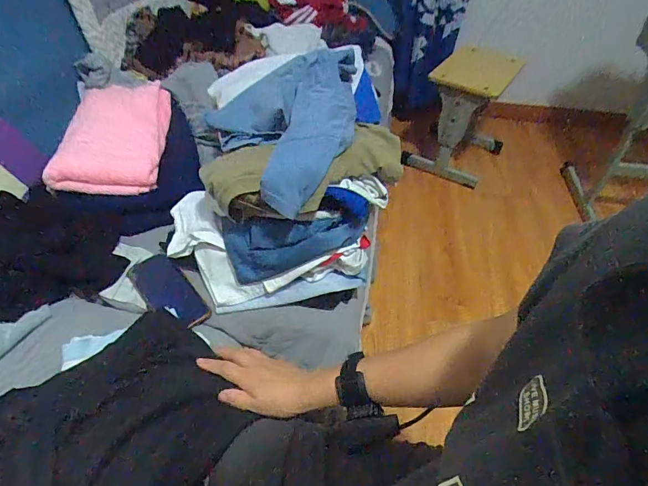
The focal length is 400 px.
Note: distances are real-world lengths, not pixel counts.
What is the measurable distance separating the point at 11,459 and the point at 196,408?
19.7 cm

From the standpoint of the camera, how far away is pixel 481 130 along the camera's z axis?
5.115 ft

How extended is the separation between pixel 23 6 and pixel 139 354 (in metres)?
0.94

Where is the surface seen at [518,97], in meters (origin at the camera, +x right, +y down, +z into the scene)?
(0.758, -0.570, 1.579)

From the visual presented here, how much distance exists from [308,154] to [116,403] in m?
0.40

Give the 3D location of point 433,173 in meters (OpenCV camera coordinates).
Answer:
(0.440, -0.280, 1.629)

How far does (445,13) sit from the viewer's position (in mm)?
1601

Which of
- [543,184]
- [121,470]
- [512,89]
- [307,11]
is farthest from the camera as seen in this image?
[543,184]

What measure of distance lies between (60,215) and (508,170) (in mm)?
1612

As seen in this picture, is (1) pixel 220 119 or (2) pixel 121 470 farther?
(1) pixel 220 119

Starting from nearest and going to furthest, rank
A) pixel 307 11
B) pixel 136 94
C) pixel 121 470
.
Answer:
1. pixel 121 470
2. pixel 136 94
3. pixel 307 11

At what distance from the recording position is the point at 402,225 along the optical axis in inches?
64.84

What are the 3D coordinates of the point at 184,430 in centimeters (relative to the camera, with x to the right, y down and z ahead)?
(-17.3, 23.3, 50.1)

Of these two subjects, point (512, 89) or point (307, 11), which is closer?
point (307, 11)

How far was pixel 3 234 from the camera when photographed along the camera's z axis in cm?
68.0

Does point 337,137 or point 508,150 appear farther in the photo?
point 508,150

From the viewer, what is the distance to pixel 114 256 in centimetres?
68.4

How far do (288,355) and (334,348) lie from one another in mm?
78

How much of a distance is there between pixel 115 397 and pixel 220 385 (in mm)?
128

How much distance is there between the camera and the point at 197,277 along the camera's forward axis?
25.96 inches

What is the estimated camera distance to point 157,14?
4.206 ft

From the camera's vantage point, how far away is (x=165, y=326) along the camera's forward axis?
599mm

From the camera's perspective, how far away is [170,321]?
608mm
